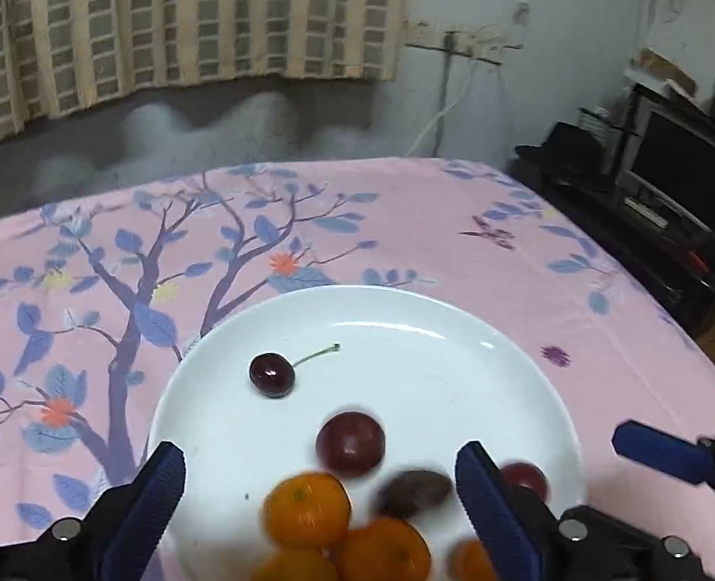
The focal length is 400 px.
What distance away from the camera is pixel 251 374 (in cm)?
24.0

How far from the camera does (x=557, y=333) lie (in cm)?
34.1

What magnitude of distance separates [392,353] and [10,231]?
467 mm

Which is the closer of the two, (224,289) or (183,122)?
(224,289)

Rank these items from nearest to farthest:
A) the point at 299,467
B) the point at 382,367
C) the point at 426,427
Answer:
1. the point at 299,467
2. the point at 426,427
3. the point at 382,367

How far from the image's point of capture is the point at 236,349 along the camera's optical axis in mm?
255

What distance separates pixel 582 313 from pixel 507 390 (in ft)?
0.549

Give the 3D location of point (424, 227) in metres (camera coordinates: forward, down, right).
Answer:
(0.455, -0.072, 0.077)

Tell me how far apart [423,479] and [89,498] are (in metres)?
0.191

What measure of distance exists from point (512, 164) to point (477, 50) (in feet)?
1.339

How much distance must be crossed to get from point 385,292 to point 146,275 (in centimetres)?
20.8

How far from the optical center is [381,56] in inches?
30.33

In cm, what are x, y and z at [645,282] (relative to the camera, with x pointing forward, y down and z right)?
(83.1, -4.6, 73.1)

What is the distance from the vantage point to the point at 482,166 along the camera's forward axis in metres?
0.638

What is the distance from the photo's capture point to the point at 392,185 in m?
0.529

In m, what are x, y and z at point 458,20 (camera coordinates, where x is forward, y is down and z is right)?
(0.896, -0.743, 0.289)

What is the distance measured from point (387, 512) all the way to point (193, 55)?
807 mm

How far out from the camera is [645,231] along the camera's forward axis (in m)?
0.846

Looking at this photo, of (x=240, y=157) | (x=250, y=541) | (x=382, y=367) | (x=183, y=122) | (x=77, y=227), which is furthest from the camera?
(x=240, y=157)

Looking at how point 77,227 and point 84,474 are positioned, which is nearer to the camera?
point 84,474

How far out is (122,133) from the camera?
0.734 meters

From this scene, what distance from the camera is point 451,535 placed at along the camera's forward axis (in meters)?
0.187

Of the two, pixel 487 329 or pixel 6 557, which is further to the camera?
pixel 487 329
